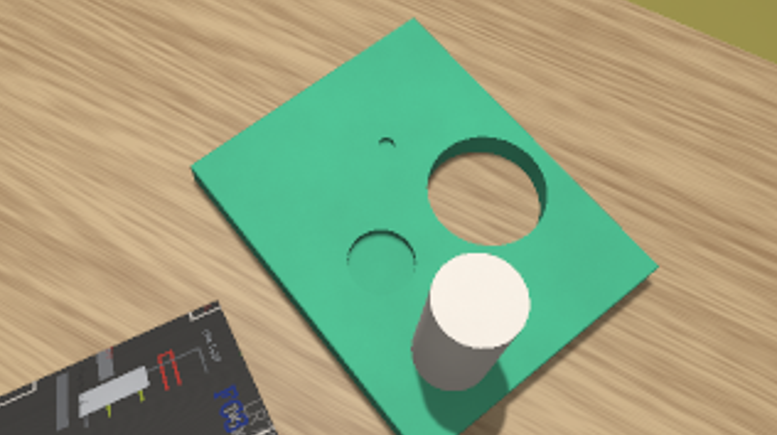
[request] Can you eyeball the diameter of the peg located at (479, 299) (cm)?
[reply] 3
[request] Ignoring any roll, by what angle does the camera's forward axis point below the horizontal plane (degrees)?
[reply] 67
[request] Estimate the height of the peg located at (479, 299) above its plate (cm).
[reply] 7
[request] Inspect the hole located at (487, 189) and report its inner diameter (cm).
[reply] 5
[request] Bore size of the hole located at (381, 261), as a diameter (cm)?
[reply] 3
